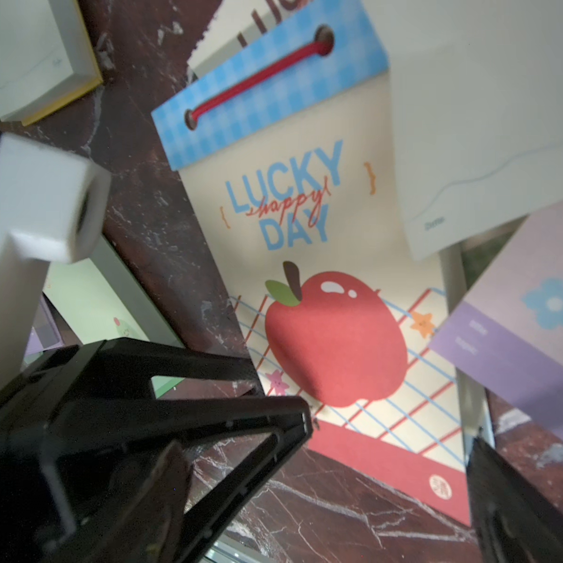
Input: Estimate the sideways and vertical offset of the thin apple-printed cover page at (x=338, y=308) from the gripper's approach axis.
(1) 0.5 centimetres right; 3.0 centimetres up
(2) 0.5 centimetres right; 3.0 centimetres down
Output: 1
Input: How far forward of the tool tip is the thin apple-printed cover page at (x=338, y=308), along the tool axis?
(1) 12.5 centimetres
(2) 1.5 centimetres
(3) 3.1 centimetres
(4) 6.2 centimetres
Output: 3
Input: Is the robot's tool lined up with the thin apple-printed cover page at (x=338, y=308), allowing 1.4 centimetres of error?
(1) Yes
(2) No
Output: 2
